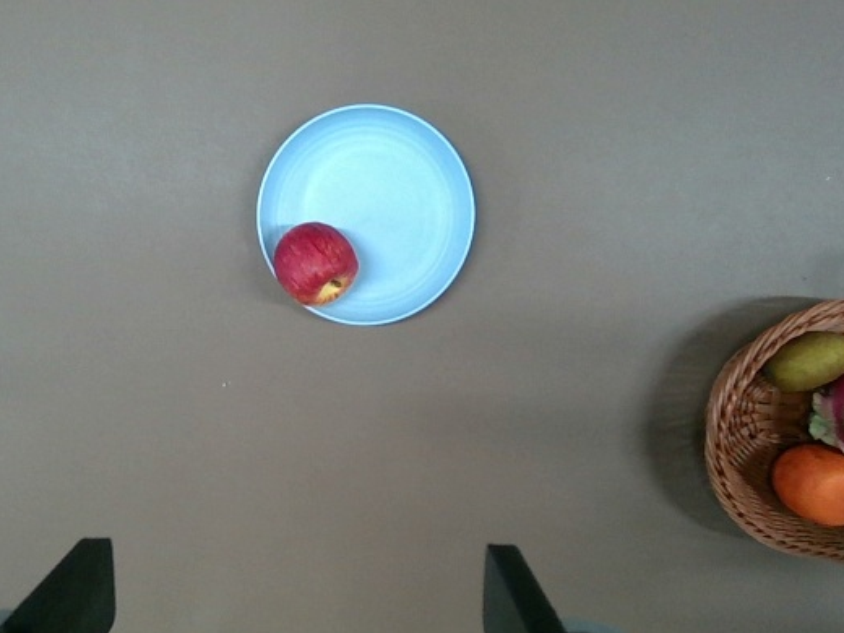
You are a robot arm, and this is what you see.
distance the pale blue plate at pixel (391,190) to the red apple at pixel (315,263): 11.4 centimeters.
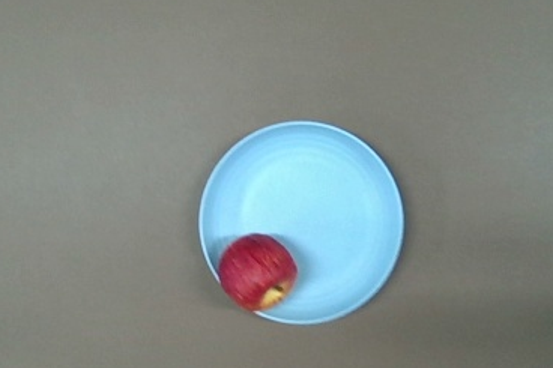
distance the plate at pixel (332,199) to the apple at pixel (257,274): 11.7 centimeters.
